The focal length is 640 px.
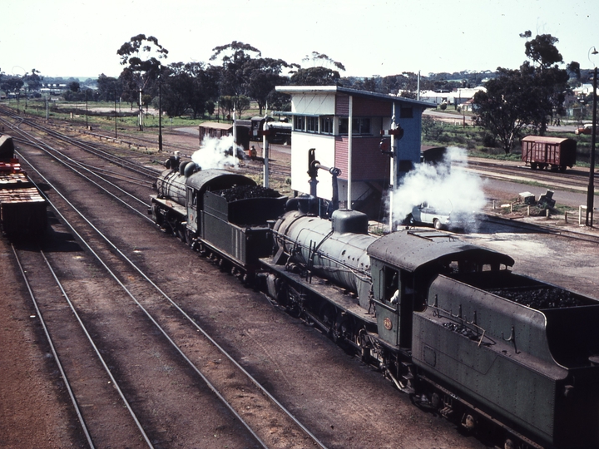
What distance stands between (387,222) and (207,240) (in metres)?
12.0

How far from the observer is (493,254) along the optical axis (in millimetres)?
12316

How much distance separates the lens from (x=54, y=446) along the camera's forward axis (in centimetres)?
1181

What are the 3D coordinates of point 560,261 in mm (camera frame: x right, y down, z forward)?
(10756, 1526, 26109)

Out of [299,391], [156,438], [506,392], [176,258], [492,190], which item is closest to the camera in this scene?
[506,392]

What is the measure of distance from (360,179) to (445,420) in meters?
22.0

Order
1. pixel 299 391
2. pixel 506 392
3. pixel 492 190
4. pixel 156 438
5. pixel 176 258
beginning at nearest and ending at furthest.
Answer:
pixel 506 392 < pixel 156 438 < pixel 299 391 < pixel 176 258 < pixel 492 190

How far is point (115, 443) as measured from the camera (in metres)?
11.9

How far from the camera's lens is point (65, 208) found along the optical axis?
38921 mm

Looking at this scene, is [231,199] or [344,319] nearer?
[344,319]

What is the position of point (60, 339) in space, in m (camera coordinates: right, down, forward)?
(-6.56, 3.16, 17.53)

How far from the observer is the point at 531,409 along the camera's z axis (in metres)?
9.65

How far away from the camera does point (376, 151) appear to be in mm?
34047

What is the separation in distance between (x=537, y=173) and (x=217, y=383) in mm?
45697

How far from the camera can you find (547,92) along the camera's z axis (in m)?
70.9

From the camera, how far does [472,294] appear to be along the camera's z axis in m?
11.1

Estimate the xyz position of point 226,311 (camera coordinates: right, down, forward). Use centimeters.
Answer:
(-230, 275, 2015)

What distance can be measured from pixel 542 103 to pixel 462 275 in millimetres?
59124

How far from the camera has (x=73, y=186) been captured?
47200 mm

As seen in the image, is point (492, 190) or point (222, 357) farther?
point (492, 190)

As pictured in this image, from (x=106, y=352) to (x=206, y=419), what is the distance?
4.90 metres

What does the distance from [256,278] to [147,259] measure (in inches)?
290

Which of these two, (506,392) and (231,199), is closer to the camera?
(506,392)
